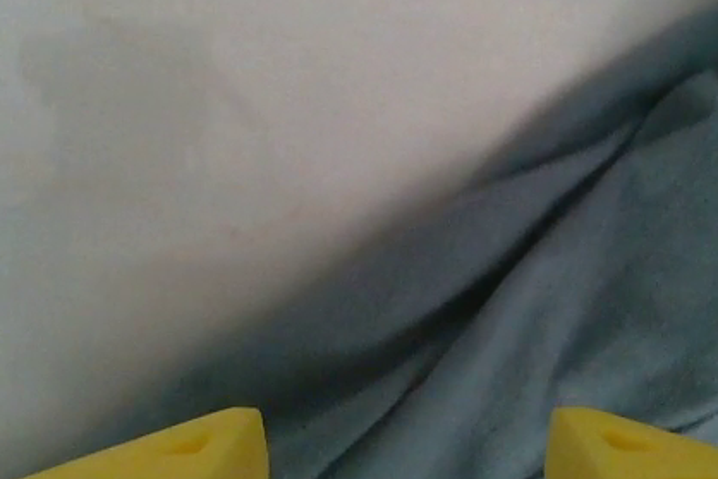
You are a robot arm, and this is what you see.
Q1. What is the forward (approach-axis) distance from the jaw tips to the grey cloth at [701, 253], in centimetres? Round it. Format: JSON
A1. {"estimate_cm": 5}

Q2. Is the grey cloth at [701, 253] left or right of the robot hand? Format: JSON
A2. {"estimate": "right"}

